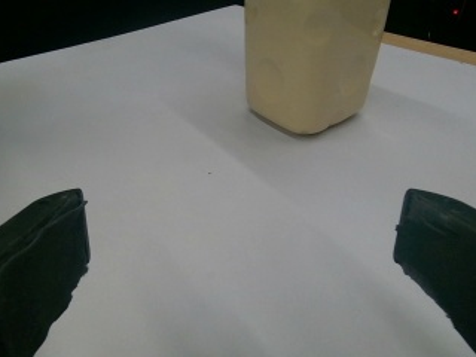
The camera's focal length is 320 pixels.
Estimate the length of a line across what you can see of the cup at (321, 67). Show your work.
Actual size: about 9.6 cm
Opposite edges: (246, 67), (374, 67)
Apparent size = 374 - 246 = 128 px
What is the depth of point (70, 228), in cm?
7.7
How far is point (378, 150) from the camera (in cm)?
23.8
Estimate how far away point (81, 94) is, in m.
0.35
